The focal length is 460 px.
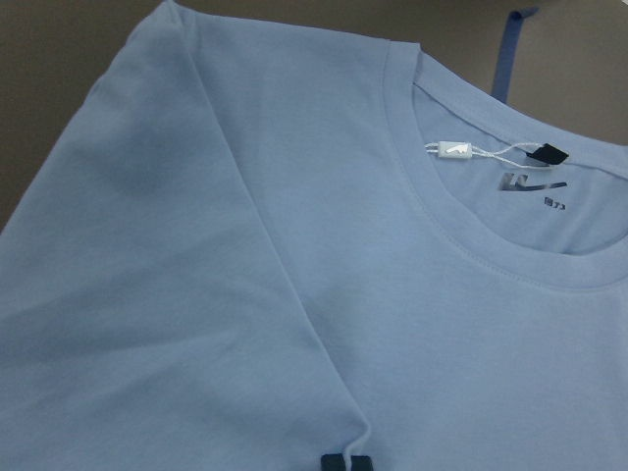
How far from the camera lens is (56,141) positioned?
7.56 inches

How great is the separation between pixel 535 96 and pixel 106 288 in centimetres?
24.9

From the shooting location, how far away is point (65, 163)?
7.46 inches

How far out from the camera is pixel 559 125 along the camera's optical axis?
10.35 inches

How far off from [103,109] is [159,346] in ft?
0.352

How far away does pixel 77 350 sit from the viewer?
0.168 meters

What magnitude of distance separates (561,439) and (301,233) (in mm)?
147

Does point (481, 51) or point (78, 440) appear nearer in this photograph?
point (78, 440)

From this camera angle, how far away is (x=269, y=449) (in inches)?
6.77

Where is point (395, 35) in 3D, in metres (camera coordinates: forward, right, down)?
(0.255, 0.046, -0.113)

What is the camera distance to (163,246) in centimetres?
18.8

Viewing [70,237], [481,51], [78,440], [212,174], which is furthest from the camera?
[481,51]

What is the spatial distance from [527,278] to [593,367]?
0.051m

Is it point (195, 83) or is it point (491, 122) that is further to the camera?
point (491, 122)

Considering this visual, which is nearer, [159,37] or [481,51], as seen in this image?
[159,37]

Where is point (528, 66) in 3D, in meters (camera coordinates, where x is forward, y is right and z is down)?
(0.272, 0.128, -0.103)

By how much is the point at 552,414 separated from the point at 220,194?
178mm

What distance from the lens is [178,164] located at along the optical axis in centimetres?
20.1

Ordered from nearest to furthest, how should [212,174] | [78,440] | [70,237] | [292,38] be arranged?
[78,440]
[70,237]
[212,174]
[292,38]

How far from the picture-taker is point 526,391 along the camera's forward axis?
0.671 feet

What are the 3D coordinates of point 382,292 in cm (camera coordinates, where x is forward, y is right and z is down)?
(20.4, 3.0, 2.4)

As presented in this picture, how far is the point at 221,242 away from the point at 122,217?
41 mm

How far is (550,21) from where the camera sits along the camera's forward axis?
289 mm
